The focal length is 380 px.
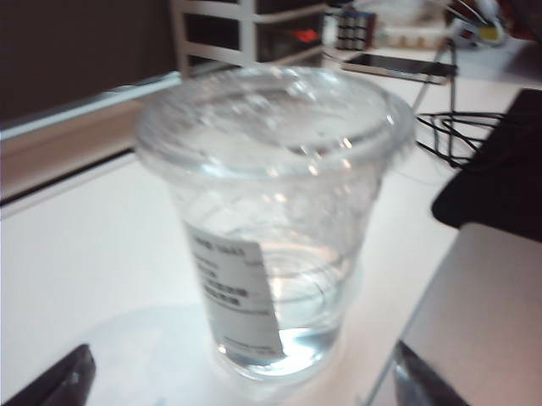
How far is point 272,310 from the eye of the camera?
0.140m

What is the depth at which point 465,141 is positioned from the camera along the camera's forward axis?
384 mm

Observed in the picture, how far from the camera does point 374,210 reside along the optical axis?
29.3cm

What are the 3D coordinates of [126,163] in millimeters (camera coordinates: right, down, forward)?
(-142, -38, 362)

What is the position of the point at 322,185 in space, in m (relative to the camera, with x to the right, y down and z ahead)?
(0.012, -0.005, 0.108)

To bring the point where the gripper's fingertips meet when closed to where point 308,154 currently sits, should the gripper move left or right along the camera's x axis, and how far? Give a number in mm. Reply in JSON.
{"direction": "right", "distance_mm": 18}

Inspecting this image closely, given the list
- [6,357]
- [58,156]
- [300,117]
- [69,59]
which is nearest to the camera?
[300,117]

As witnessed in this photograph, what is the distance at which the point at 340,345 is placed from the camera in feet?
0.637

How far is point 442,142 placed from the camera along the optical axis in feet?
1.275

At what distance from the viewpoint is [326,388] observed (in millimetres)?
175

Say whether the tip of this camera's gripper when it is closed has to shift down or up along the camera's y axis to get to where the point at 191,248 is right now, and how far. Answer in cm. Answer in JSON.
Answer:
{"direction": "up", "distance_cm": 2.2}

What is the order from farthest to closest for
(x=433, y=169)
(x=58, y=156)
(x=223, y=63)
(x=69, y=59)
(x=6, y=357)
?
(x=223, y=63) → (x=69, y=59) → (x=58, y=156) → (x=433, y=169) → (x=6, y=357)

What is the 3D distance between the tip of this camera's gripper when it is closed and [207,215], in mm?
42

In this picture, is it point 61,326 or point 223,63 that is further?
point 223,63

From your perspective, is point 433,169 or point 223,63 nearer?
point 433,169

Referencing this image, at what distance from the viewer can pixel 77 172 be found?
1.144 ft

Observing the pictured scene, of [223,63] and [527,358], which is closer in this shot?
[527,358]

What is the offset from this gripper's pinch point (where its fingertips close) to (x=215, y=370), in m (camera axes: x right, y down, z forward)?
(-0.021, 0.041, 0.088)

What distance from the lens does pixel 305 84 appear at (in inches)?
6.03

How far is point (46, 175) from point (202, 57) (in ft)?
0.841

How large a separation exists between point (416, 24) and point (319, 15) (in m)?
0.353

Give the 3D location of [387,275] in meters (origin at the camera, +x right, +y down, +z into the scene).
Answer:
(0.066, 0.044, 0.235)

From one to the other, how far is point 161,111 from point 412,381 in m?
0.106

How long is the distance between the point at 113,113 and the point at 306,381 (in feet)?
1.338

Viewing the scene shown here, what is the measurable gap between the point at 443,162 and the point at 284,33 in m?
0.237

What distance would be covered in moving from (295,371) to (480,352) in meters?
0.081

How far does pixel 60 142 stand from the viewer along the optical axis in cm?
40.1
